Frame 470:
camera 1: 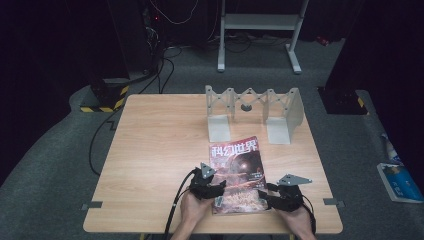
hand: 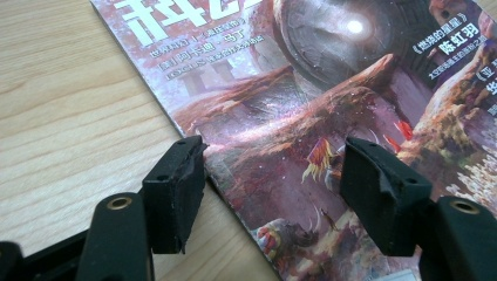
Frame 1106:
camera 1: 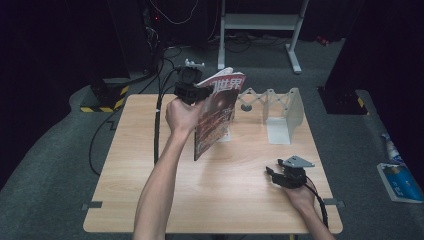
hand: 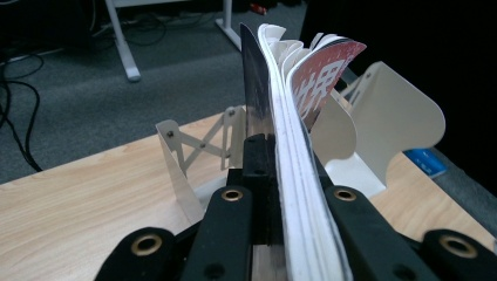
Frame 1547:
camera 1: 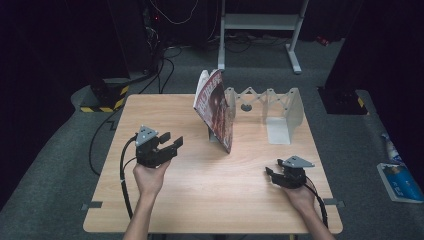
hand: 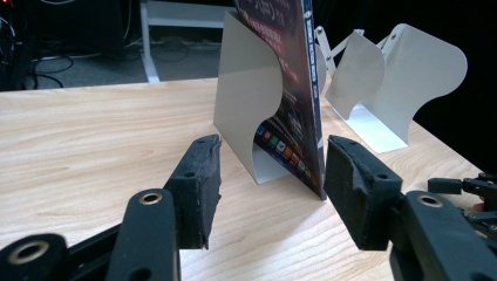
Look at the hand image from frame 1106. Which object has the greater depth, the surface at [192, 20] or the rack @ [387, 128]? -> the surface at [192, 20]
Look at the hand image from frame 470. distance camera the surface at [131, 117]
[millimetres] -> 122 millimetres
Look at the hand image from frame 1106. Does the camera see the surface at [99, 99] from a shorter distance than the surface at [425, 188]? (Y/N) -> N
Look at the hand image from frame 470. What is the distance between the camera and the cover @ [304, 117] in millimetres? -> 113 millimetres
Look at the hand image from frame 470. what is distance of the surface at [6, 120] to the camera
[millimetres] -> 114 millimetres
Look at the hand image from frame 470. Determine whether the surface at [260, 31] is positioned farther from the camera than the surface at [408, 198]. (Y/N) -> Y
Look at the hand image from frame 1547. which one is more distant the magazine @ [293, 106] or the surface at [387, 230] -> the magazine @ [293, 106]
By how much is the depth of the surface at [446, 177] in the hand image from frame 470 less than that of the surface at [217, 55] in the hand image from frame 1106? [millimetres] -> 1596 millimetres
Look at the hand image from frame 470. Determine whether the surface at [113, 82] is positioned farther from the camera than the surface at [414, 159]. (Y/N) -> Y
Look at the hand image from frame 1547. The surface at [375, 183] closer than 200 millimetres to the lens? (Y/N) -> Y
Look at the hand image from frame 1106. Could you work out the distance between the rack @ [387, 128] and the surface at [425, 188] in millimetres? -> 149 millimetres
